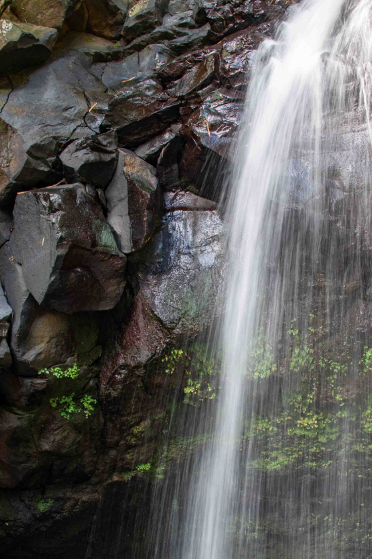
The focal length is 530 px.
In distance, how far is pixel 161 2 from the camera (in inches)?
327

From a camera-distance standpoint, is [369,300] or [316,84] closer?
[369,300]

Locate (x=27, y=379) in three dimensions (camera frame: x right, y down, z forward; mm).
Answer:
(-1811, 1161, 6127)

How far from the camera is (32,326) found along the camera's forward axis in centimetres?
613

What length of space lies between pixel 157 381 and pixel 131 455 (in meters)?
1.11

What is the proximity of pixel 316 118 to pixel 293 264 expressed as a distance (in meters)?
1.88

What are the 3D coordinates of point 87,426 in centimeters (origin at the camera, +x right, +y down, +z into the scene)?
(-122, 182, 646)

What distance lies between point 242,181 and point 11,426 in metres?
4.07

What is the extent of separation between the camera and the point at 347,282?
606 cm

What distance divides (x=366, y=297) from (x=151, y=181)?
2.87 metres

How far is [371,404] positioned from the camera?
5977mm

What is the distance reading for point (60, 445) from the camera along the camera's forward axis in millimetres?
6385

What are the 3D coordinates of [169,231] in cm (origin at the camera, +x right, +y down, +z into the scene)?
(-20, -56, 682)

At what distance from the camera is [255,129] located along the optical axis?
7001 millimetres

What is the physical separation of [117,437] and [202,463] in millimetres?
1131

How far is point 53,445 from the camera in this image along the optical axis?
20.9ft

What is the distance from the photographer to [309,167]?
6518 mm

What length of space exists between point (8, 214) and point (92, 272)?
1395 mm

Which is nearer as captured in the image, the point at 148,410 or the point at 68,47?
the point at 148,410

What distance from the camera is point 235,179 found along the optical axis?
687 cm
